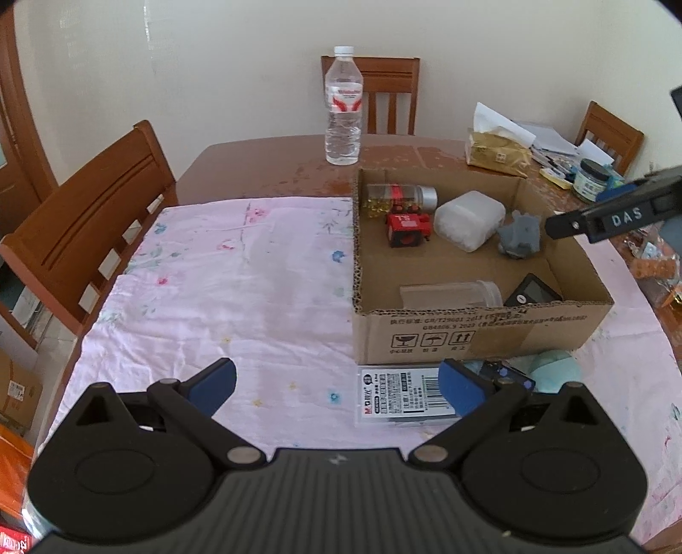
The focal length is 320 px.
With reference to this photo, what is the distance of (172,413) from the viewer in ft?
0.237

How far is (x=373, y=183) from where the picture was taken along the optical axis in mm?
399

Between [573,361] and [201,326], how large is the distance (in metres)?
0.377

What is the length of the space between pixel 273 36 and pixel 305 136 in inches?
28.29

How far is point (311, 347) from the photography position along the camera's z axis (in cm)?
28.9

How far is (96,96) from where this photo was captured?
99.0 cm

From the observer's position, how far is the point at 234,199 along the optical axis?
1.579 ft

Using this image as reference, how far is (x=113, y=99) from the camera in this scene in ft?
3.365

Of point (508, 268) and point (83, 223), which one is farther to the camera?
point (83, 223)

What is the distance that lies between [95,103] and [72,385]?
155.3cm

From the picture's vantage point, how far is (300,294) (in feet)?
1.092

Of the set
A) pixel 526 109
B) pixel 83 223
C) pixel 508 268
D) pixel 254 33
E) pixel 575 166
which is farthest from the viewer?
pixel 526 109

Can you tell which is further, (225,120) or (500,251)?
(225,120)

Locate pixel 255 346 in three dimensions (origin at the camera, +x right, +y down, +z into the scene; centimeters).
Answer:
(-7.7, 5.6, 28.8)

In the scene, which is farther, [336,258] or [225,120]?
[225,120]

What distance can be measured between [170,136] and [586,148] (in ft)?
6.335

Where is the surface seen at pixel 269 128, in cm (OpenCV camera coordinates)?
(-29.8, -68.5, 124.2)

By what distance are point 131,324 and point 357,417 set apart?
265 mm

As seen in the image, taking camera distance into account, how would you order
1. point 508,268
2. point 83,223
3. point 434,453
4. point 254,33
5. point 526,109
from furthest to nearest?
point 526,109
point 254,33
point 83,223
point 508,268
point 434,453

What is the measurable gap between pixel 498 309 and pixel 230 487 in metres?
0.222

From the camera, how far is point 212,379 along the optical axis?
4.44 inches

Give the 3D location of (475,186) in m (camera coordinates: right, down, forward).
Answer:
(0.193, -0.139, 0.400)

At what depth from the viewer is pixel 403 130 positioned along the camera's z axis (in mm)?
1197
